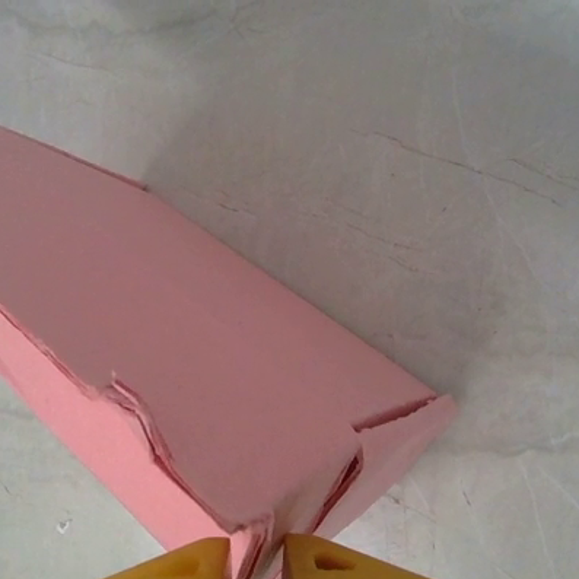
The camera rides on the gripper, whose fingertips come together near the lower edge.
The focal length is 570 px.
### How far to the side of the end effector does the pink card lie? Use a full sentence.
The arm's lateral step to align the jaws with the pink card is 0.4 centimeters left.

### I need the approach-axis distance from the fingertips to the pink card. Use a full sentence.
Looking down the gripper's axis, the fingertips are behind the pink card by 0.7 centimeters.

